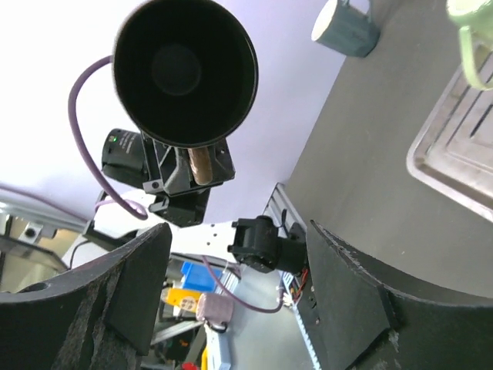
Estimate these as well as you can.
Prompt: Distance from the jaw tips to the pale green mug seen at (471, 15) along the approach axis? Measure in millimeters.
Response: 222 mm or so.

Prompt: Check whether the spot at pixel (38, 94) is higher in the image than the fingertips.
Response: Yes.

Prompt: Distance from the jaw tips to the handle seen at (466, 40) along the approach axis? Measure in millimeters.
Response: 221 mm or so.

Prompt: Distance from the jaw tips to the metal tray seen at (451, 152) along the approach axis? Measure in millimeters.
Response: 181 mm or so.

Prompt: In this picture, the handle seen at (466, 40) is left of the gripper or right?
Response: Easy: right.

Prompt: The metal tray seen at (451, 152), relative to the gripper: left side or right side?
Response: Going by the photo, right.

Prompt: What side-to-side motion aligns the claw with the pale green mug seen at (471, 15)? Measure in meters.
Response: 0.215 m to the right, approximately.

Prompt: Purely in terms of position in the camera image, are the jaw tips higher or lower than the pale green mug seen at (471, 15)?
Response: The jaw tips are lower in the camera image.

